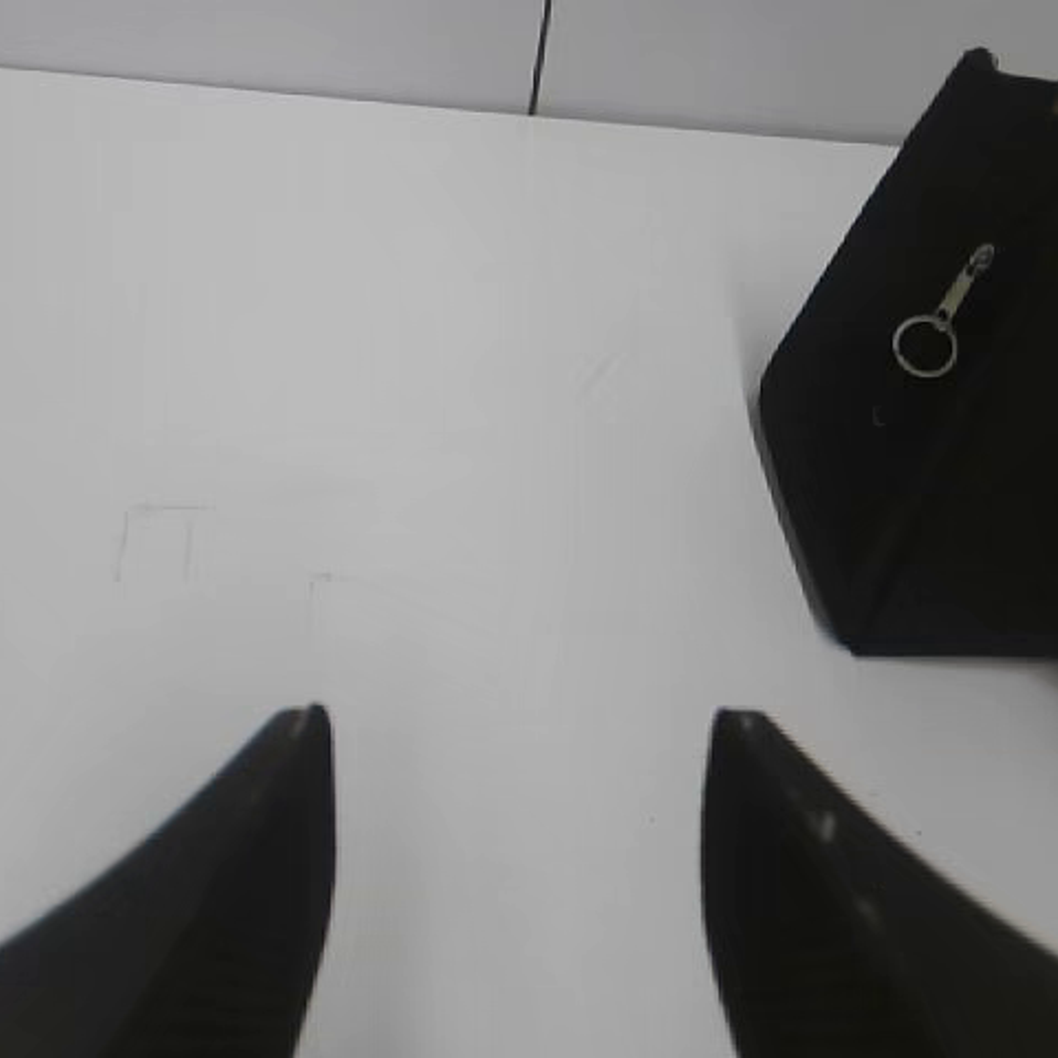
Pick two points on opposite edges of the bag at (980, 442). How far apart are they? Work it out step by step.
Physical span ≈ 22.1 cm
Edge pixels: (980, 51), (980, 653)
Span in the image = 653 - 51 = 602 px
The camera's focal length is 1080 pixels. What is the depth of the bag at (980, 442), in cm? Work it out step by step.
Depth = focal length · physical span / span in the image = 1080 · 22.1 / 602 = 39.6 cm
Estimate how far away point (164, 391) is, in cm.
49.4
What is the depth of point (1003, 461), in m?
0.38
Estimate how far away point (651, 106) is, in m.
0.71
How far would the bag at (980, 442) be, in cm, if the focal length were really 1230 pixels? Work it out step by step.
Depth = focal length · physical span / span in the image = 1230 · 22.1 / 602 = 45.2 cm
